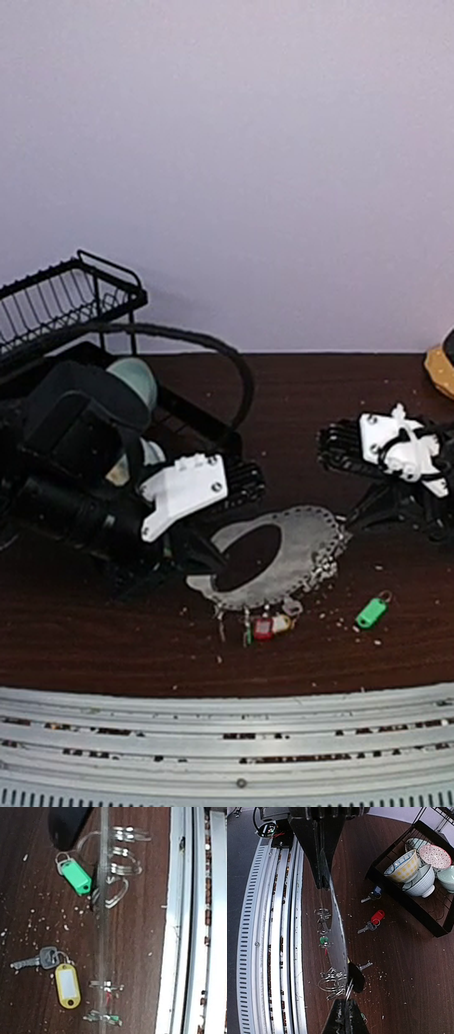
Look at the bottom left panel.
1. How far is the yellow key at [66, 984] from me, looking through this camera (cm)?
It's about 32.5 cm away.
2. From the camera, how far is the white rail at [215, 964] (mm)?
I'd say 325 mm.
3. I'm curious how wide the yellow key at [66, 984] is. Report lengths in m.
About 0.024 m, judging by the image.
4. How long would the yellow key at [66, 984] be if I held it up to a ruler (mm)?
It measures roughly 51 mm.
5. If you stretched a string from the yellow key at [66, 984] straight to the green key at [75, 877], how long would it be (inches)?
That's roughly 5.0 in.
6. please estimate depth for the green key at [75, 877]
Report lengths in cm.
About 37.1 cm.
